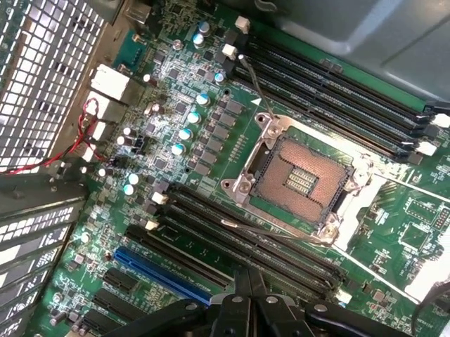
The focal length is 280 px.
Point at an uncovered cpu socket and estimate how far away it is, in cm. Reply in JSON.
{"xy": [299, 175], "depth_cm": 20.7}
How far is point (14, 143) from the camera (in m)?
0.157
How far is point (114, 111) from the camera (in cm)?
20.2
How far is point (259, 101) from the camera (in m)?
0.207
